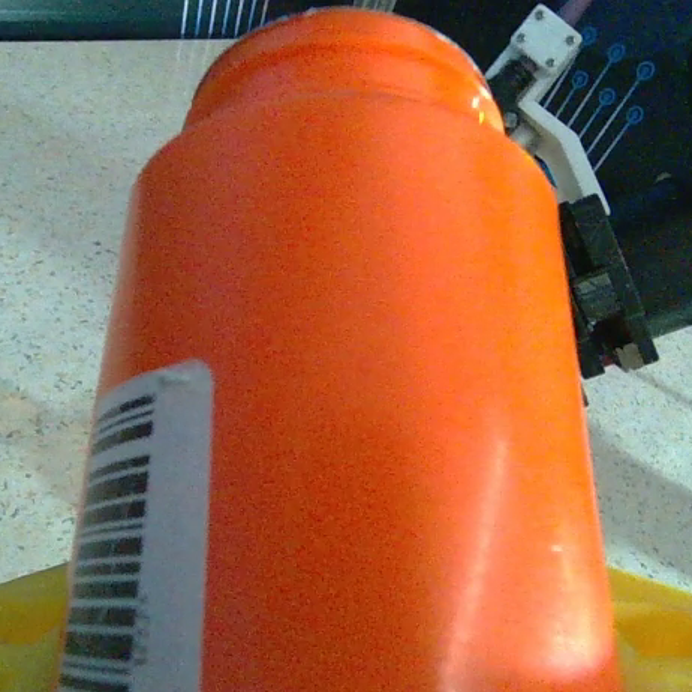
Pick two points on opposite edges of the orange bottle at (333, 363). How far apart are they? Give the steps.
Real size ≈ 4.7 cm
Edges: (104, 363), (575, 363)
Size in the image = 575 − 104 = 471 px
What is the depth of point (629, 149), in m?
0.635
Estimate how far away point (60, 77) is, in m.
0.471
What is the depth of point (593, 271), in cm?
18.7
